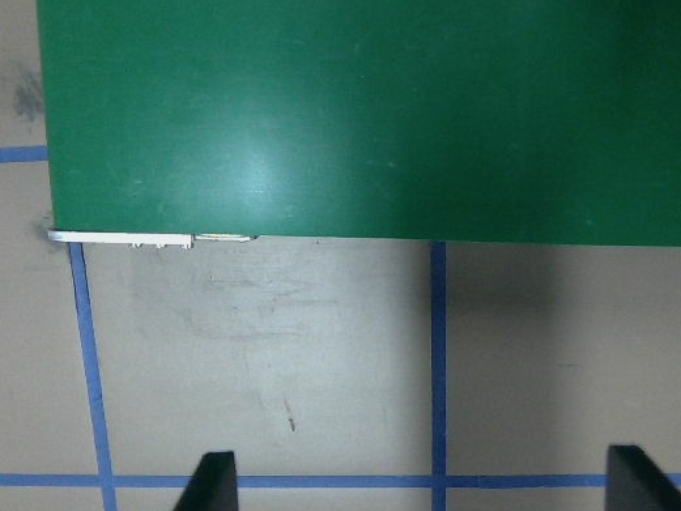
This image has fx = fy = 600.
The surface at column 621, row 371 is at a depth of 40.0 centimeters.
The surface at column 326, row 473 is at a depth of 43.6 centimeters.
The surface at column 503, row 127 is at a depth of 31.1 centimeters.
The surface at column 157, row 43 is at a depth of 31.7 centimeters.
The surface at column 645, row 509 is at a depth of 12.2 centimeters.
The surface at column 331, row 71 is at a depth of 31.3 centimeters.
